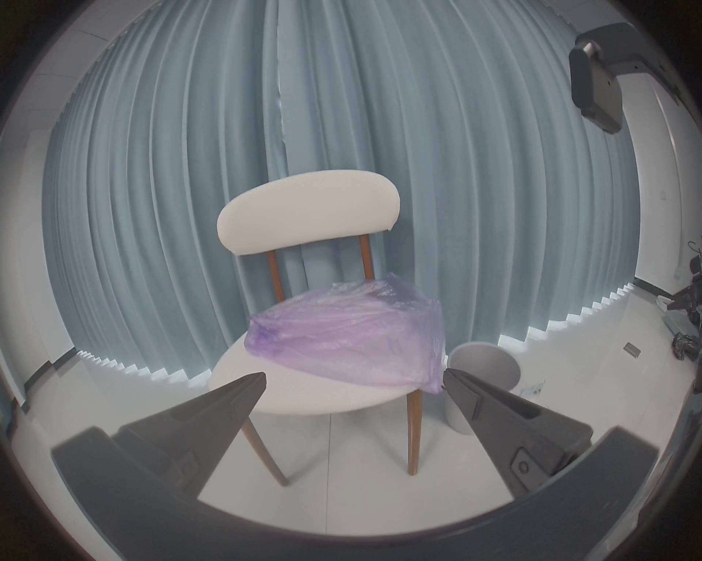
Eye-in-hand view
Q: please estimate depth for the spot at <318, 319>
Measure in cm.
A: It's roughly 36.5 centimetres from the lens.
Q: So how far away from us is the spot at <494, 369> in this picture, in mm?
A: 480 millimetres from the camera.
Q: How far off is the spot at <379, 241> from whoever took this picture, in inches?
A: Its depth is about 22.9 inches.
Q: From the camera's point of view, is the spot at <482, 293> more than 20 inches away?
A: yes
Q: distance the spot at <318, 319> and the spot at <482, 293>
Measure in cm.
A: Approximately 67.6 centimetres.
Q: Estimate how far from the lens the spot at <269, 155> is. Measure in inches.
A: The spot at <269, 155> sits about 18.9 inches away.
